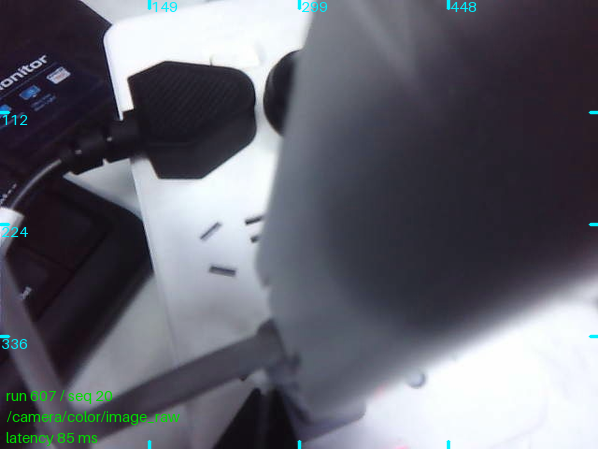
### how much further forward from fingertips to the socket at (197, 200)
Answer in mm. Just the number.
55

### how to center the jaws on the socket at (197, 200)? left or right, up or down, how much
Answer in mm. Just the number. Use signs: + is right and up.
-26, 22

